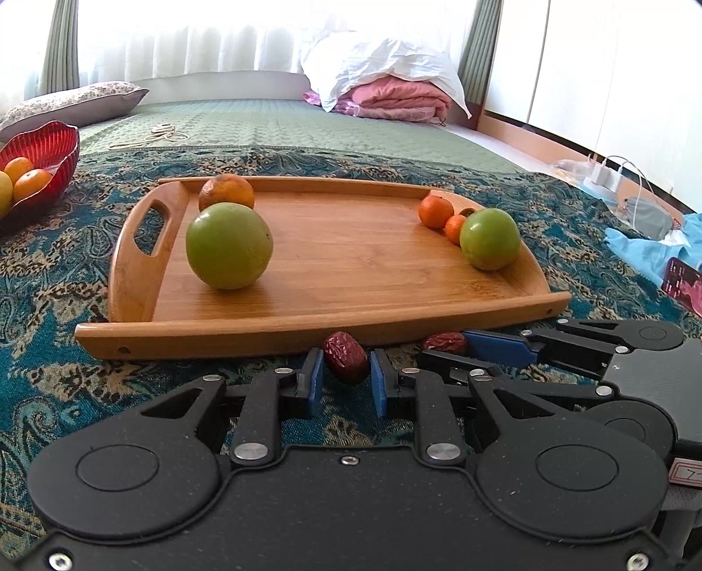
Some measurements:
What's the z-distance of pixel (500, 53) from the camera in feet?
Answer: 4.1 ft.
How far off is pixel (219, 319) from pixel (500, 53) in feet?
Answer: 6.0 ft.
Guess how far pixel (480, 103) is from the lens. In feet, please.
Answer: 4.9 ft.
